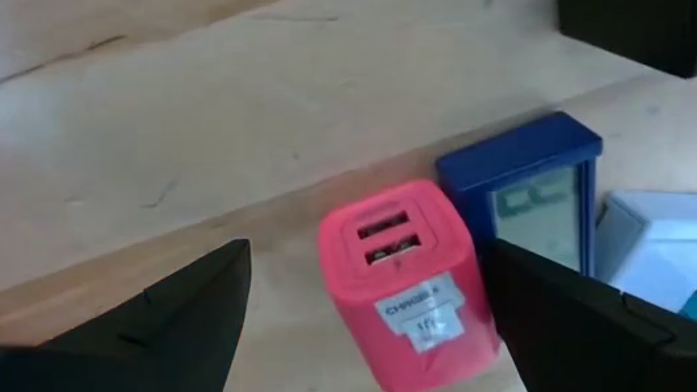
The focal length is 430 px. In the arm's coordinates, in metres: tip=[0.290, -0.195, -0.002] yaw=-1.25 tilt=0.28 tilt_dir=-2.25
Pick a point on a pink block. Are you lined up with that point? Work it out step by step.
Pink block: pixel (407, 287)
Where the gripper would land: (370, 253)
Offset right in the image: about 0.001 m
Offset up in the image: about 0.012 m, ignoring height (the point only appears below the landing spot because of the viewpoint)
Image right, in the arm's axes = (cos(yaw), sin(yaw)) = (cos(-1.25), sin(-1.25)) = (0.315, -0.949)
Image up, in the arm's axes = (-sin(yaw), cos(yaw)) = (0.949, 0.315)
Move = offset right * image right + offset up * image up = 0.001 * (0.315, -0.949) + 0.012 * (0.949, 0.315) = (0.012, 0.003) m
New position = tip + move = (0.290, -0.195) + (0.012, 0.003) = (0.302, -0.192) m
Length of the move = sqrt(0.012^2 + 0.003^2) = 0.012 m
Lined up (within 0.02 m)? 0.012 < 0.02, so yes
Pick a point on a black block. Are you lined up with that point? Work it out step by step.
Black block: pixel (658, 4)
Where the gripper would land: (370, 253)
Offset right in the image: about 0.039 m
Offset up in the image: about 0.062 m
Image right, in the arm's axes = (cos(yaw), sin(yaw)) = (cos(-1.25), sin(-1.25)) = (0.315, -0.949)
Image up, in the arm's axes = (-sin(yaw), cos(yaw)) = (0.949, 0.315)
Move = offset right * image right + offset up * image up = 0.039 * (0.315, -0.949) + 0.062 * (0.949, 0.315) = (0.071, -0.017) m
New position = tip + move = (0.290, -0.195) + (0.071, -0.017) = (0.361, -0.212) m
Length of the move = sqrt(0.071^2 + (-0.017)^2) = 0.073 m
Lined up (within 0.02 m)? 0.073 >= 0.02, so no
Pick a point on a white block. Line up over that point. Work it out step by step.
White block: pixel (663, 241)
Where the gripper would land: (370, 253)
Offset right in the image: about 0.078 m
Offset up in the image: about -0.001 m
Image right, in the arm's axes = (cos(yaw), sin(yaw)) = (cos(-1.25), sin(-1.25)) = (0.315, -0.949)
Image up, in the arm's axes = (-sin(yaw), cos(yaw)) = (0.949, 0.315)
Move = offset right * image right + offset up * image up = 0.078 * (0.315, -0.949) + (-0.001) * (0.949, 0.315) = (0.024, -0.074) m
New position = tip + move = (0.290, -0.195) + (0.024, -0.074) = (0.314, -0.269) m
Length of the move = sqrt(0.024^2 + (-0.074)^2) = 0.078 m
Lined up before moving (within 0.02 m)? 0.078 >= 0.02, so no
